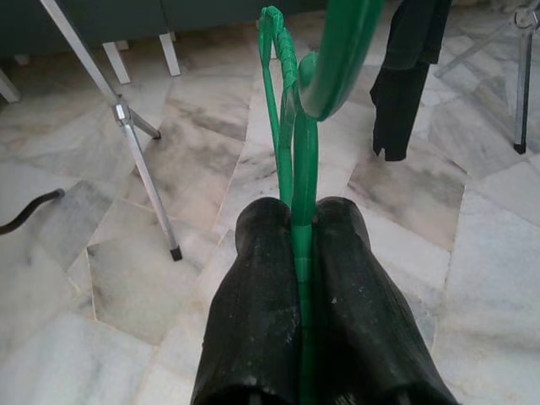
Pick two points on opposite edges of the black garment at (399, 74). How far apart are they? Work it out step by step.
True size ≈ 9.6 cm
Edges: (381, 69), (424, 82)
Apparent size = √((424 - 381)² + (82 - 69)²) = 45 px
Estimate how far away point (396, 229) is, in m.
0.881
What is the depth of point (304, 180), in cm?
8.4
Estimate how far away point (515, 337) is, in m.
0.727
